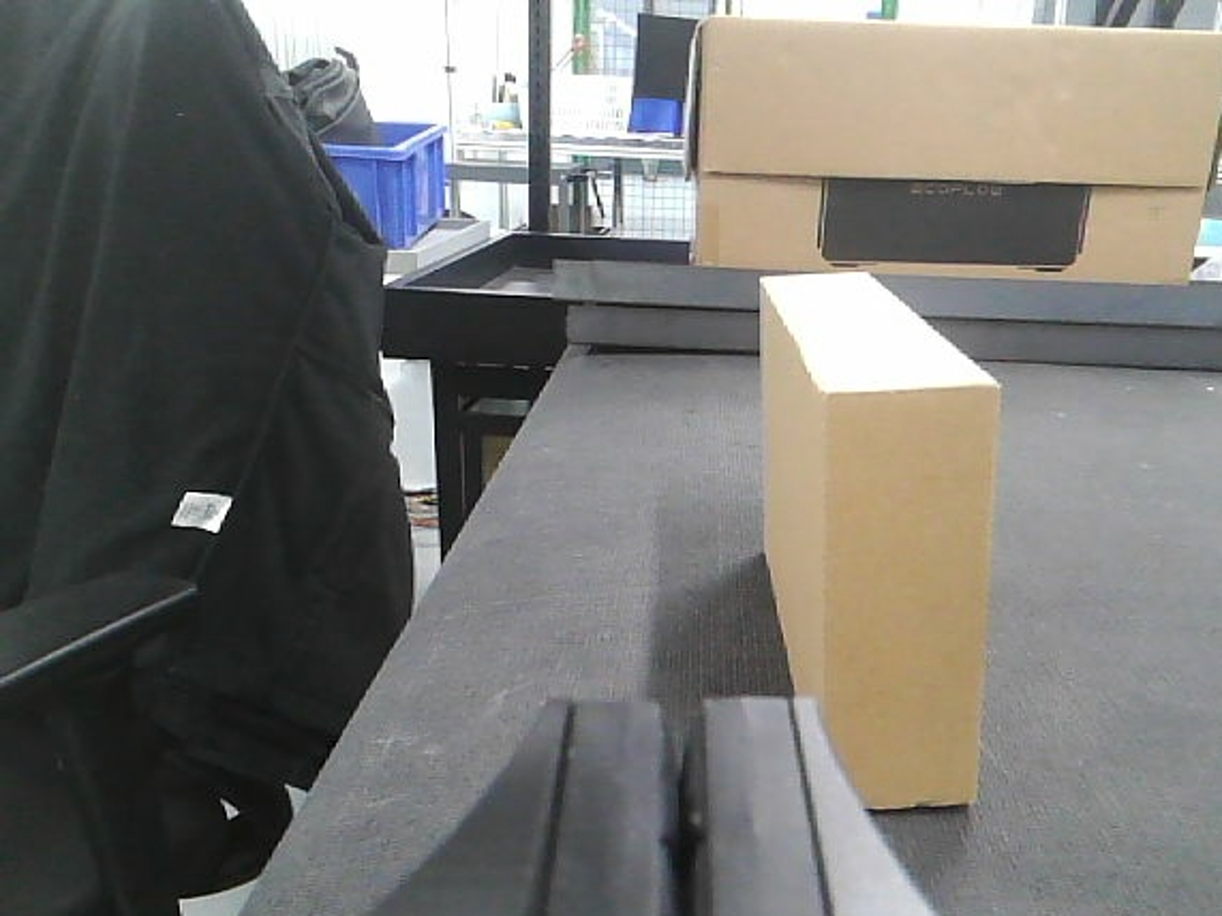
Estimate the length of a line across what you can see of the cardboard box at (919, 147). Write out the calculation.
True size ≈ 46.4 cm
Opposite edges: (691, 140), (1215, 158)
Size in pixels = sqrt((1215 - 691)^2 + (158 - 140)^2) = 524 px
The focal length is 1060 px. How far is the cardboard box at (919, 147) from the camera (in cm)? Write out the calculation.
Distance = focal length * true size / size in pixels = 1060 * 46.4 / 524 = 93.9 cm
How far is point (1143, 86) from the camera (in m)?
0.925
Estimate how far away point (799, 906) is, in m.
0.077
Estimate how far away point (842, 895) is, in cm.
7.9
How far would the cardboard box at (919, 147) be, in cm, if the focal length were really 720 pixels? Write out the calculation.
Distance = focal length * true size / size in pixels = 720 * 46.4 / 524 = 63.8 cm
